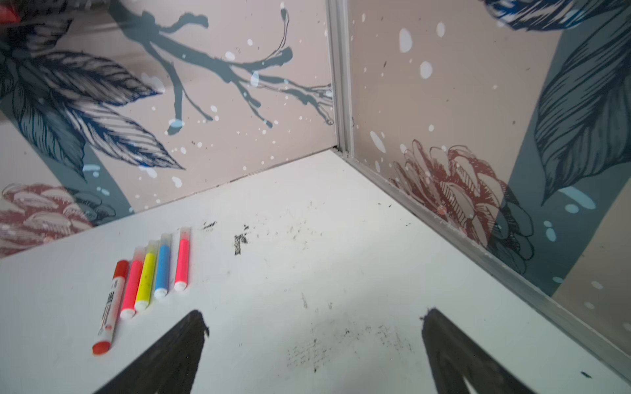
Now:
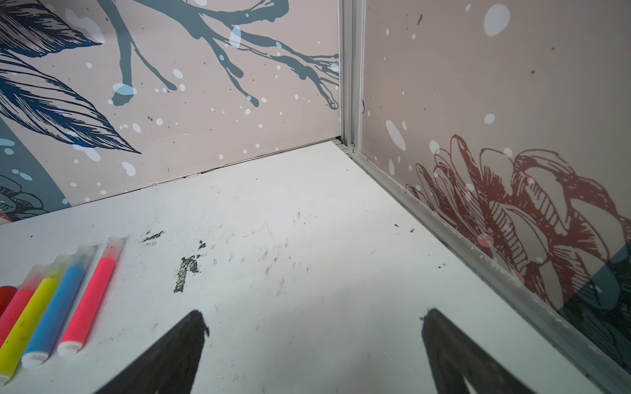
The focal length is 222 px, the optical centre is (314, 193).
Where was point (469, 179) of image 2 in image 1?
[426, 169]
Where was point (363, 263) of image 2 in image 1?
[357, 227]
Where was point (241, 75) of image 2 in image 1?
[259, 105]
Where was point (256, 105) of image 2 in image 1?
[270, 127]
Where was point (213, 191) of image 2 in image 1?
[244, 193]
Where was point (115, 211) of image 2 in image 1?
[174, 212]
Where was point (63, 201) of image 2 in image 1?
[129, 209]
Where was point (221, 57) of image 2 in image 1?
[244, 94]
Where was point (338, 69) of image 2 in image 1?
[331, 94]
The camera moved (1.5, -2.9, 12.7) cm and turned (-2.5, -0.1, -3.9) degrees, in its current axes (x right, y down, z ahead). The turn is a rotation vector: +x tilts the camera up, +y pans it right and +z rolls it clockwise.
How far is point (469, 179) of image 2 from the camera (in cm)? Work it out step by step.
Match in image 1: (426, 169)
Lens distortion: small
Corrected for the turn = (426, 169) rotated by (2.5, 0.1, 3.9) degrees = (429, 167)
Parallax in x = 429 - 469 = -40 px
Pixels from centre = 429 - 314 = 115 px
Depth = (focal length × move right - pixels from centre × move ahead) / parallax = (222 × 1.5 - 115 × 12.7) / (-40) = (333 - 1460.5) / (-40) = -1127.5 / (-40) = 28.2 cm
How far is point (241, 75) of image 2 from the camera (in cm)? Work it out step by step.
Match in image 1: (259, 105)
Lens distortion: small, but non-square pixels can throw off triangulation
Depth ≈ 41.1 cm
